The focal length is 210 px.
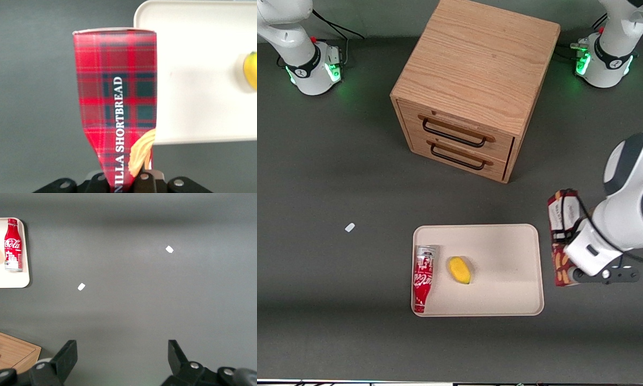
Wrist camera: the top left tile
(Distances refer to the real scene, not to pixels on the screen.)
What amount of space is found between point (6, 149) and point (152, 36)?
43.0 cm

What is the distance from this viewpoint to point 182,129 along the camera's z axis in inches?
16.47

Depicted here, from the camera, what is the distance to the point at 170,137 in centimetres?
42.2

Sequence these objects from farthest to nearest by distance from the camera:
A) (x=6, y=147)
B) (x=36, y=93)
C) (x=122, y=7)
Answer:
1. (x=6, y=147)
2. (x=36, y=93)
3. (x=122, y=7)

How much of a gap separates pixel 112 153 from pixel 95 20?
0.995 feet

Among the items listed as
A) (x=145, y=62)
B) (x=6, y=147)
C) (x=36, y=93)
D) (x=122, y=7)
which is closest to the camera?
(x=145, y=62)

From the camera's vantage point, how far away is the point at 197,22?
366mm

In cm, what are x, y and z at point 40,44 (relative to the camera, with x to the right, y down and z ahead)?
(-15.2, -9.0, 37.4)

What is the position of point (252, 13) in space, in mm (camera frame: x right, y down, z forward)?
(226, -150, 363)

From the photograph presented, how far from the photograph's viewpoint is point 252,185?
17.92 inches

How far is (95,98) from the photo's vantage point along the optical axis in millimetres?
107

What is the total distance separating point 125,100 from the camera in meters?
0.11

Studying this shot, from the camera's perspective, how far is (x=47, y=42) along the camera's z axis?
373mm

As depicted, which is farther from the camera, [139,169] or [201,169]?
[201,169]

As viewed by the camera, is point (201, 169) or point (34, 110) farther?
point (201, 169)

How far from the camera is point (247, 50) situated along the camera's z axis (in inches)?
14.94

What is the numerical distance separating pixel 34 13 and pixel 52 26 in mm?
35

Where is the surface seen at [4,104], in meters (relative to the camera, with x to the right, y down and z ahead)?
(-0.227, 0.014, 0.400)

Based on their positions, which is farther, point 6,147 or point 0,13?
point 6,147

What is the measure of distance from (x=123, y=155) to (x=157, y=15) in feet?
1.01

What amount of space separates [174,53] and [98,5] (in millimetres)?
158

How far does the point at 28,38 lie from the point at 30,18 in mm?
34

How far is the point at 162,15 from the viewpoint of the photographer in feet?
1.19
